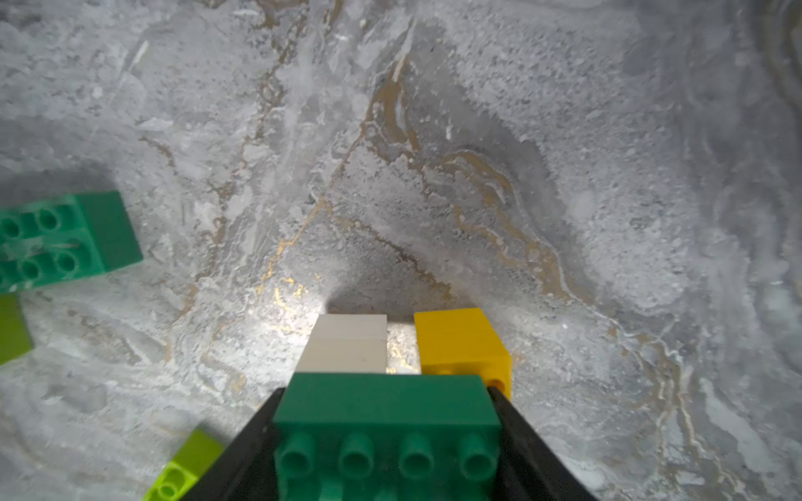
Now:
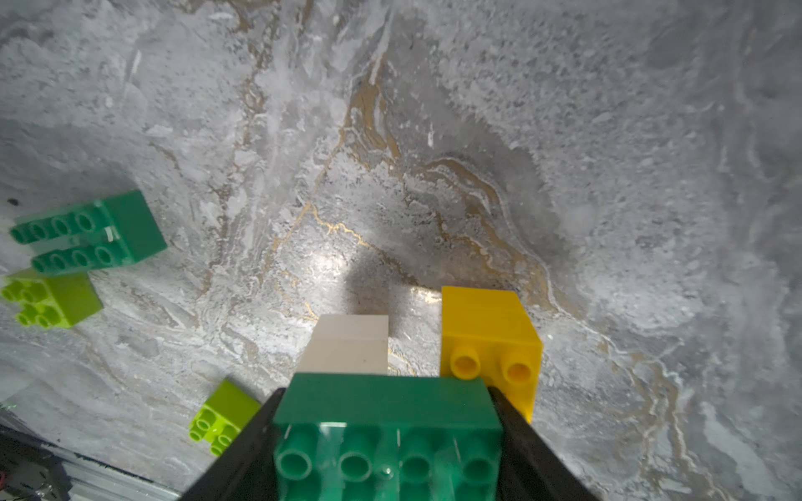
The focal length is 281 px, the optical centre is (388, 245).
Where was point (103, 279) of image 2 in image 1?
[43, 307]
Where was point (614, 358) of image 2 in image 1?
[622, 342]
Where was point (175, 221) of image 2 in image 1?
[159, 227]
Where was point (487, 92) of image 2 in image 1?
[498, 91]
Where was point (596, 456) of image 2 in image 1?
[617, 458]
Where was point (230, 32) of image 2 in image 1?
[254, 28]
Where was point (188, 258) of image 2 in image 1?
[168, 271]
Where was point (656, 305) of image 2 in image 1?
[652, 284]
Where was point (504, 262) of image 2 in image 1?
[519, 251]
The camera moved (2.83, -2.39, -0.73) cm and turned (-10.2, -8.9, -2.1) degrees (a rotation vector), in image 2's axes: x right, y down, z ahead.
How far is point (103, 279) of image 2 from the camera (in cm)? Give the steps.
Match in image 1: (43, 307)
Lens distortion: small
Without the rotation = (43, 307) rotated by (10.2, 8.9, 2.1) degrees = (139, 241)
Shift in y = 241 - 279 = -38 px
Pixels from centre = 241 - 245 = -4 px
Depth = (focal length * move down - pixels from centre * move ahead) / shift = (281 * (-2.39) - (-4) * (-0.73)) / (-38) = (-671.59 - 2.92) / (-38) = -674.51 / (-38) = 17.8 cm
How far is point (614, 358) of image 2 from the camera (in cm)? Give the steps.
Match in image 1: (622, 342)
Lens distortion: small
Without the rotation = (622, 342) rotated by (10.2, 8.9, 2.1) degrees = (688, 309)
Shift in x = 688 - 614 = 74 px
Pixels from centre = 688 - 388 = 300 px
Depth = (focal length * move right - pixels from centre * move ahead) / shift = (281 * 2.83 - 300 * (-0.73)) / 74 = (795.23 - (-219)) / 74 = 1014.23 / 74 = 13.7 cm
